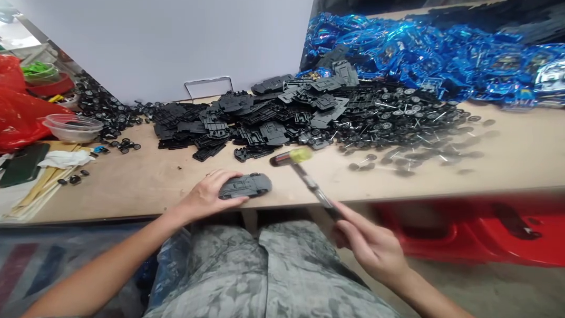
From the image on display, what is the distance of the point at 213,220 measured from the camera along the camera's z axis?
39.1cm

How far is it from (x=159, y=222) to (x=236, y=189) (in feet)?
0.497

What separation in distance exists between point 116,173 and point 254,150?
37.9cm

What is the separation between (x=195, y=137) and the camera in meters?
0.422

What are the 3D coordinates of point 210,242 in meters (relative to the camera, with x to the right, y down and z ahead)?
(-0.180, 0.282, 0.375)

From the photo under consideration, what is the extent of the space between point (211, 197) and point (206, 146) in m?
0.204

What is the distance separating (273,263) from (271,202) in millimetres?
136

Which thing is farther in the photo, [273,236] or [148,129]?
[148,129]

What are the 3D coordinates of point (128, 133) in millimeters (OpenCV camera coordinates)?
(-486, -113, 430)

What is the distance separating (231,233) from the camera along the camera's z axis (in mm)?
407

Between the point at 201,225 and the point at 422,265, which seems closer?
the point at 201,225

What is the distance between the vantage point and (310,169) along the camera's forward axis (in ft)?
1.359

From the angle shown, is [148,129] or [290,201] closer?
[290,201]

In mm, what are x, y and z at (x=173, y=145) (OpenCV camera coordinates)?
(-306, -51, 410)

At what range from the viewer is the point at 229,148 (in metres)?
0.416

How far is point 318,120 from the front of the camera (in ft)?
1.488

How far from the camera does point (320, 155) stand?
0.442 m

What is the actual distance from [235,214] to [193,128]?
0.372 m

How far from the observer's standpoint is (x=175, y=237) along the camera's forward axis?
20.74 inches

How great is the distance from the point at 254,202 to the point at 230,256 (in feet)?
0.462

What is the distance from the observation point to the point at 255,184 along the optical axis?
0.342 m
